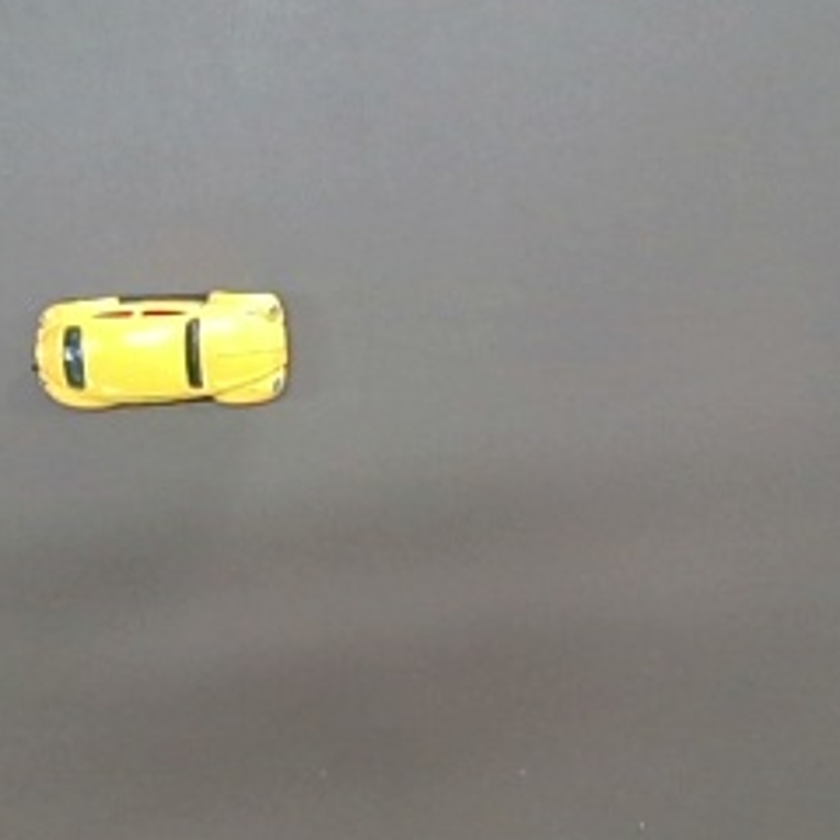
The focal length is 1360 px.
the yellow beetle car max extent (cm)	10.3
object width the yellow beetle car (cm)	4.5
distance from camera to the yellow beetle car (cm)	55.6
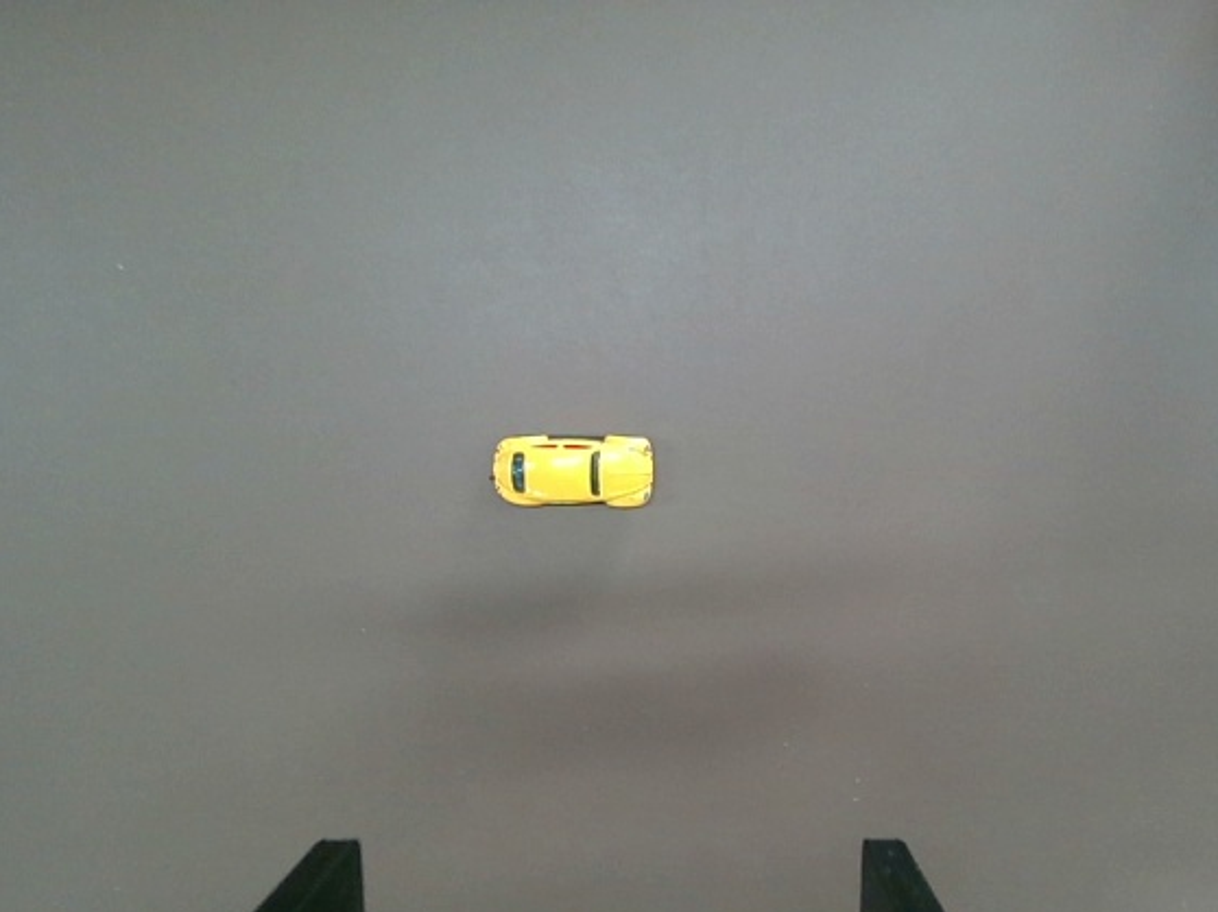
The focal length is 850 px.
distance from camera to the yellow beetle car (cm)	54.5
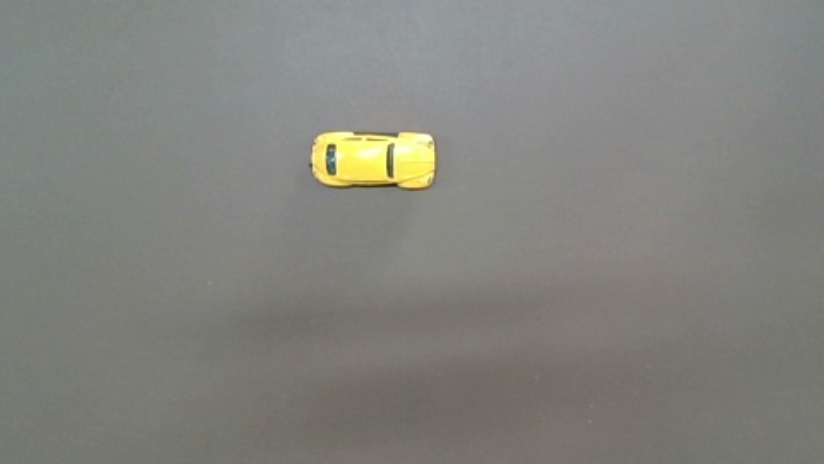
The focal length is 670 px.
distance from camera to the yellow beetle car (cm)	55.3
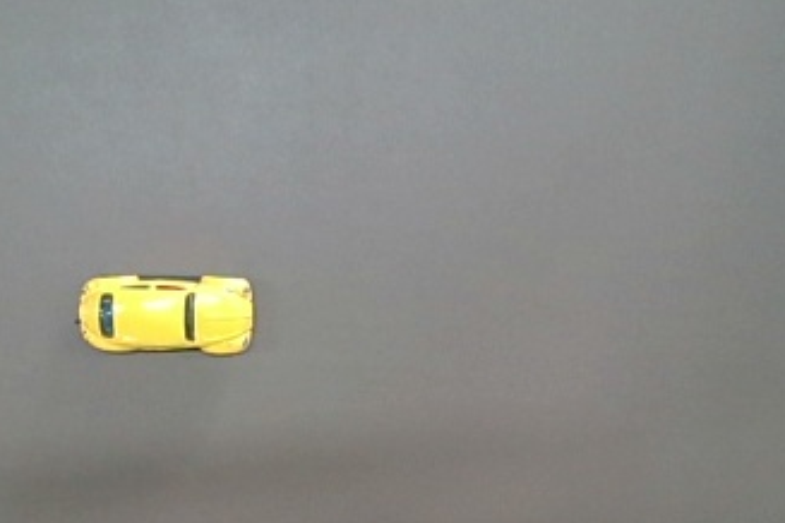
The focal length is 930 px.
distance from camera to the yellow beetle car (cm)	55.0
